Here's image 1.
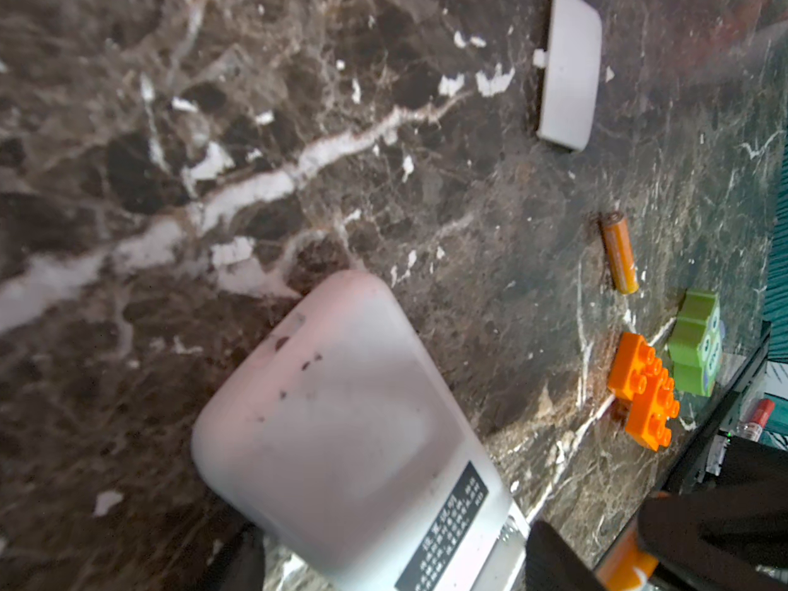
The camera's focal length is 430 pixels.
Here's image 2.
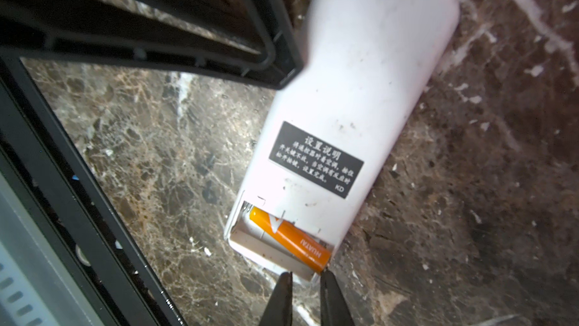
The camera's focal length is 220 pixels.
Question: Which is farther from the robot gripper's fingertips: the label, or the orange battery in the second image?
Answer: label

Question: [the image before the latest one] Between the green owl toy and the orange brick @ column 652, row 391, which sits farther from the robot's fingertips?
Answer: green owl toy

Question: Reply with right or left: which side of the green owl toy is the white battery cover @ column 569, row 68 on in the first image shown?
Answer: left

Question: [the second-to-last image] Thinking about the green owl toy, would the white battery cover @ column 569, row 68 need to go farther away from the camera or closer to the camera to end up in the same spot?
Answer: farther

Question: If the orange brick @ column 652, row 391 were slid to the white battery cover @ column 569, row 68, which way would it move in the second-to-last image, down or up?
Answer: up

